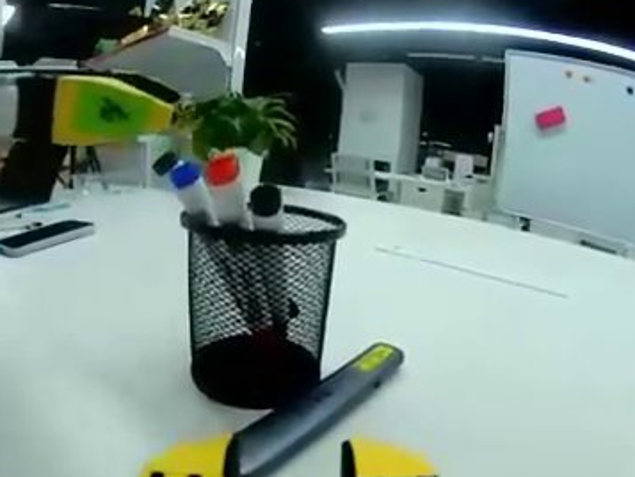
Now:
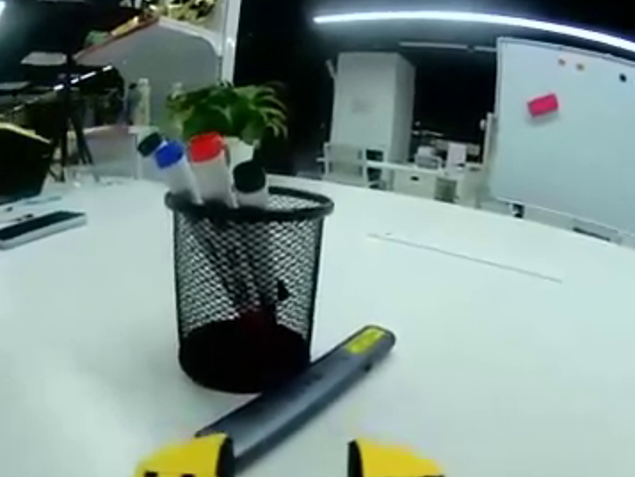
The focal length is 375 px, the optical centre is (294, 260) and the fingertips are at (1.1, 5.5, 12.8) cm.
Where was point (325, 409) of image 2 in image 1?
[334, 426]
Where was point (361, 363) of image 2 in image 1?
[371, 381]
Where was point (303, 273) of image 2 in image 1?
[315, 293]
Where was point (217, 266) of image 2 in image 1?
[232, 286]
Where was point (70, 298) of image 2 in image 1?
[80, 308]
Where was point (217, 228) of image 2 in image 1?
[233, 250]
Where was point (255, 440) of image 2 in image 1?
[265, 457]
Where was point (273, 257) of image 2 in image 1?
[287, 278]
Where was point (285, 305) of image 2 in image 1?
[297, 324]
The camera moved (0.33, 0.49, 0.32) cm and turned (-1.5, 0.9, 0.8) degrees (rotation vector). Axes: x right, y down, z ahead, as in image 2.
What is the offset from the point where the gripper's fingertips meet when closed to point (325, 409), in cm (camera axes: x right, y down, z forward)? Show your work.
In image 1: (334, 426)
Lens distortion: too large to triangulate
Depth by eye ≈ 18.0 cm
Right of the camera ≈ 1.6 cm
Down from the camera ≈ 7.6 cm
From the fingertips = (right, down, depth) - fingertips = (1.6, 7.6, 18.0) - (1.1, 5.5, 12.8) = (0.5, 2.1, 5.2) cm
Would closing now pinch that exact spot? no
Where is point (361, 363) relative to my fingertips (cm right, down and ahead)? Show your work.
In image 1: (371, 381)
Lens distortion: small
Without the rotation = (371, 381) rotated by (1.5, -0.9, -0.8) degrees = (366, 369)
Shift in y = 369 - 363 = 6 px, too small to triangulate
Depth by eye ≈ 20.4 cm
Right of the camera ≈ 3.8 cm
Down from the camera ≈ 5.9 cm
From the fingertips = (right, down, depth) - fingertips = (3.8, 5.9, 20.4) - (1.1, 5.5, 12.8) = (2.7, 0.4, 7.6) cm
Would closing now pinch that exact spot? no
